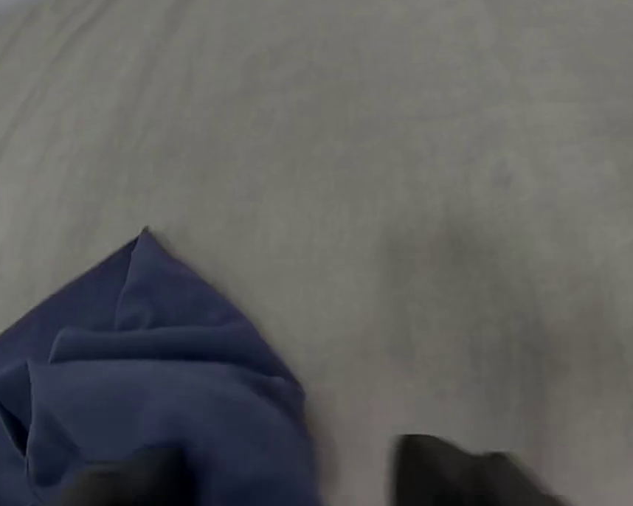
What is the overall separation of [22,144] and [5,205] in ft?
0.229

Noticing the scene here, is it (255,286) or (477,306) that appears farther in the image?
(255,286)

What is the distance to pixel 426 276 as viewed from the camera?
15.9 cm

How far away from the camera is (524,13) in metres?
0.235

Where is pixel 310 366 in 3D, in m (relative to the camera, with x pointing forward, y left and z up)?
(0.150, 0.002, -0.042)

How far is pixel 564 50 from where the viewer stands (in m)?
0.210

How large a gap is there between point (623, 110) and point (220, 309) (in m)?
0.227

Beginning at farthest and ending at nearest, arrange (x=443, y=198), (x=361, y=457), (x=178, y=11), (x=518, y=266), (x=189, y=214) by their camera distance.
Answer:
(x=178, y=11) → (x=189, y=214) → (x=443, y=198) → (x=518, y=266) → (x=361, y=457)

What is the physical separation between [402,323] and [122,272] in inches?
5.17

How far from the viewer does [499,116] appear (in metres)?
0.193

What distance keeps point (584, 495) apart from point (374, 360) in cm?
9.1

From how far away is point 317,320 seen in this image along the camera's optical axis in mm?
159

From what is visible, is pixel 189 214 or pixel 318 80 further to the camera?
pixel 318 80

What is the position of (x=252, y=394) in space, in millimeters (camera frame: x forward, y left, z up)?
(134, 21, -48)

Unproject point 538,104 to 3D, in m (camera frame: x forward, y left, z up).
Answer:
(0.192, -0.117, 0.078)

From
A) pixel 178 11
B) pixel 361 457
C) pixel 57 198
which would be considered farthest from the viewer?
pixel 178 11

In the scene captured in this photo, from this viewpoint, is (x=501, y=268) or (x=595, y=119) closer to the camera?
(x=501, y=268)

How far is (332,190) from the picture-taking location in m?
0.190

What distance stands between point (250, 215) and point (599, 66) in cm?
22.1

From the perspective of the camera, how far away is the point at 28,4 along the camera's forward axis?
653 millimetres

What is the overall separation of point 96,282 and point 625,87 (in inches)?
12.04

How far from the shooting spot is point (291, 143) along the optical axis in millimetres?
210

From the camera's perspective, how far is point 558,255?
5.96 inches
